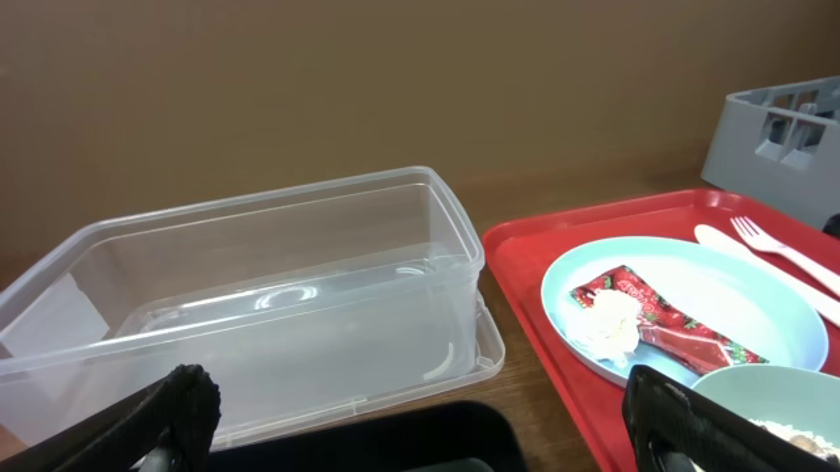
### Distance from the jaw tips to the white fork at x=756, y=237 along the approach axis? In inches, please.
Still 11.4 inches.

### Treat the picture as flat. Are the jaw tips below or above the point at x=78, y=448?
The jaw tips appear above the point at x=78, y=448 in the picture.

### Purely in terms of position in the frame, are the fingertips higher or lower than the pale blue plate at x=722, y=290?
The fingertips are lower in the frame.

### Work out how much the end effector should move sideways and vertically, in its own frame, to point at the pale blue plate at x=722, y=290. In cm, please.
To center the pale blue plate at x=722, y=290 on the tool axis, the gripper moves 25.0 centimetres right and 12.1 centimetres down.

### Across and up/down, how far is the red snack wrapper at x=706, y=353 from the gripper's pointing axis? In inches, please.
The gripper should go 7.5 inches right and 4.8 inches down.

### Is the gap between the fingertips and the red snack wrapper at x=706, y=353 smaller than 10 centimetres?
no

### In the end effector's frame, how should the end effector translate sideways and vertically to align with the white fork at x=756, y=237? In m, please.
In the gripper frame, pointing the fingers straight at the white fork at x=756, y=237 calls for a shift of 0.318 metres right and 0.104 metres down.

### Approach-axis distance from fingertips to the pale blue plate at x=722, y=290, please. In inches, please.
Still 8.8 inches.

